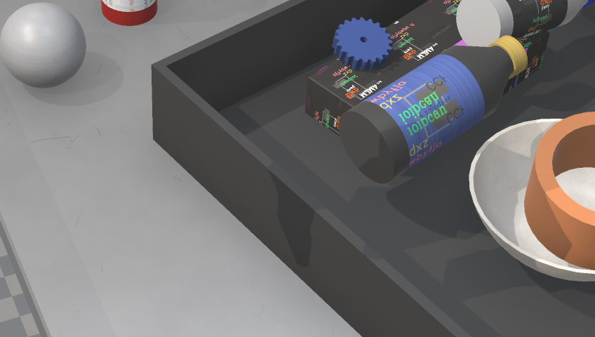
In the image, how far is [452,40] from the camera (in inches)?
40.48

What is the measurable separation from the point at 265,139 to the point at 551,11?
0.247 m

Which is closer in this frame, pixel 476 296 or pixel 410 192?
pixel 476 296

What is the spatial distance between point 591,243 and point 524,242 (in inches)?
3.51

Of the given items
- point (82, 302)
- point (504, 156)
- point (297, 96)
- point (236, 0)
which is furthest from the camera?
point (236, 0)

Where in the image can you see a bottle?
(429, 107)

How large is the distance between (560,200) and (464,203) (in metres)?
0.131

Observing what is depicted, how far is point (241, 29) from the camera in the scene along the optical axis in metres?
0.967

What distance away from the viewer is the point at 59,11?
0.987m

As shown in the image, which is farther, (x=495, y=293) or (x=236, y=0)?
(x=236, y=0)

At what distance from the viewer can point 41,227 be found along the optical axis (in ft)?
2.994

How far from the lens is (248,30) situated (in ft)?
3.189

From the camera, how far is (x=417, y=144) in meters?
0.887

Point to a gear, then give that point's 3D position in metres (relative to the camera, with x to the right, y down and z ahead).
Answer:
(362, 44), at (0.050, -0.096, 0.994)

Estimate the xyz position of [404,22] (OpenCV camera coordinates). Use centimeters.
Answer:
(8.7, -11.8, 104.1)

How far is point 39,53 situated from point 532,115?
0.390 metres

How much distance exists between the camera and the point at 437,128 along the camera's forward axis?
89.5 cm

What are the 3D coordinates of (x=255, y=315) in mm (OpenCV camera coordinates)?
(-28, 100, 868)

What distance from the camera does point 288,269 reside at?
90.0 centimetres
